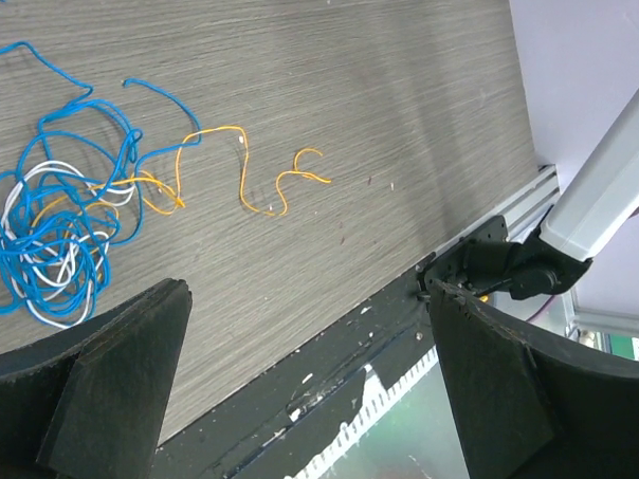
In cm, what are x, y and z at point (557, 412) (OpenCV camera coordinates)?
(4.2, 3.0, 7.2)

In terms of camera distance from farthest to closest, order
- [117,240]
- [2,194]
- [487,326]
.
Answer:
1. [117,240]
2. [2,194]
3. [487,326]

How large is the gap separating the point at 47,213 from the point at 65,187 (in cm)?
2.3

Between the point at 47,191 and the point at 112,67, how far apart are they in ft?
0.32

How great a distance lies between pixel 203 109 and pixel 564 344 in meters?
0.30

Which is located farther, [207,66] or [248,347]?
[248,347]

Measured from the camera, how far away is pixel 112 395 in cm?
9.2

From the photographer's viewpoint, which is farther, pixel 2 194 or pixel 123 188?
pixel 123 188

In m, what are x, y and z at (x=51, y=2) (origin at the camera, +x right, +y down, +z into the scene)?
(-0.168, -0.148, 0.256)

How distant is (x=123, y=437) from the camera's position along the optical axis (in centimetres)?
9.7

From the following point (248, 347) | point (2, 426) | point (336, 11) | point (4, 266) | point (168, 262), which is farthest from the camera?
point (336, 11)

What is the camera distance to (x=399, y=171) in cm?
46.2

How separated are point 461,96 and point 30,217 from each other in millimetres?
494

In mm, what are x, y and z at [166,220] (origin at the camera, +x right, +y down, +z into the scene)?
(-112, -14, 302)

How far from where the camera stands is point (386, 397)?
0.45 m

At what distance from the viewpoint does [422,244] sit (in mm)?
490

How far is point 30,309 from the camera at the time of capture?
244 mm

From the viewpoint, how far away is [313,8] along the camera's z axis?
384mm

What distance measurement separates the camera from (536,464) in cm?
7.9

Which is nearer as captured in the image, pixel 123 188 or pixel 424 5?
pixel 123 188

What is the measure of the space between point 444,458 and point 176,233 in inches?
17.30

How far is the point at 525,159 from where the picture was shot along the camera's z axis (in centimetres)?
65.0

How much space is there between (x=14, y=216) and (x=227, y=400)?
20.2 cm
